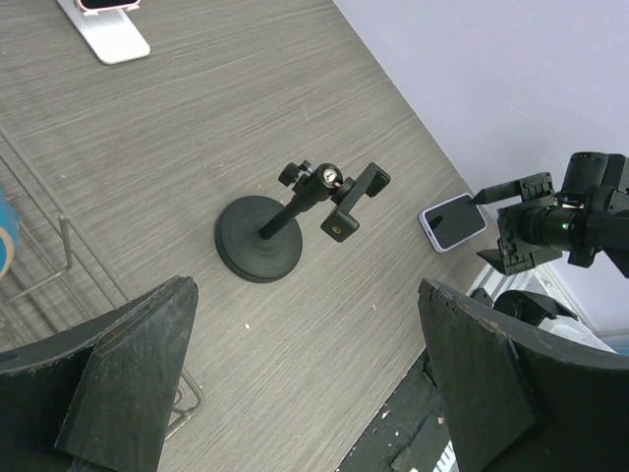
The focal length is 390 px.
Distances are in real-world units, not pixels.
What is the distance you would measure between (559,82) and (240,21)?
0.512 m

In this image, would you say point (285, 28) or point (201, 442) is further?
point (285, 28)

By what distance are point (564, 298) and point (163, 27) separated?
0.856m

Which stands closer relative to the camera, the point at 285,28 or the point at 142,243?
the point at 142,243

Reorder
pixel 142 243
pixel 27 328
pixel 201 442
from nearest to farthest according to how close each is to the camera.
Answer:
pixel 27 328 → pixel 201 442 → pixel 142 243

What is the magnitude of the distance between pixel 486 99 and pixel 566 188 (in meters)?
0.284

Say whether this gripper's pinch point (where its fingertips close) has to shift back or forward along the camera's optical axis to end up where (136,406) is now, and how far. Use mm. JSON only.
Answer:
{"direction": "back", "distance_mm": 52}

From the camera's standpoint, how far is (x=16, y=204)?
373 mm

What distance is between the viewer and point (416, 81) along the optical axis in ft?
2.465

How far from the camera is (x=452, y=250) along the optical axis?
65.8cm

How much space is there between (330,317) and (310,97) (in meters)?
0.347

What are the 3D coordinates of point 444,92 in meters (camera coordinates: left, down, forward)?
(-0.245, -0.275, 0.727)

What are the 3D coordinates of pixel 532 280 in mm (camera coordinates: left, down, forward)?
(-417, 82, 737)

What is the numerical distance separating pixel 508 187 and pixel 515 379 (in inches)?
22.06

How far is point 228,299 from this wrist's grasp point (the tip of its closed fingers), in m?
0.313

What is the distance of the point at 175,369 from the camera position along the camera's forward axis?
12.6cm

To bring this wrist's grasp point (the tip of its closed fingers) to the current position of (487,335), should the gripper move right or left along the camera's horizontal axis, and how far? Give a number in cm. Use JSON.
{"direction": "right", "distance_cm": 4.4}

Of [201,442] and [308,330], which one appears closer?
[201,442]

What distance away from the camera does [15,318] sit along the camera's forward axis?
34.2 cm

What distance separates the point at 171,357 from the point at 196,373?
0.306m

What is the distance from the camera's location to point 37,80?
42.1cm

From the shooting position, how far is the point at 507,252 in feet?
1.851

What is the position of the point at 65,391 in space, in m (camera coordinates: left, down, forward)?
(0.046, 0.028, 0.070)

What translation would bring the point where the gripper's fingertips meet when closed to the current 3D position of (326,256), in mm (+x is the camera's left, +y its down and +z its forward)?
(-19, 6, 378)

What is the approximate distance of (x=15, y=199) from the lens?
1.225 feet

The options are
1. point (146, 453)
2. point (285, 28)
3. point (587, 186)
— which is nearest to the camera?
point (146, 453)

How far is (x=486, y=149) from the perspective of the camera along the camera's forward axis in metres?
0.732
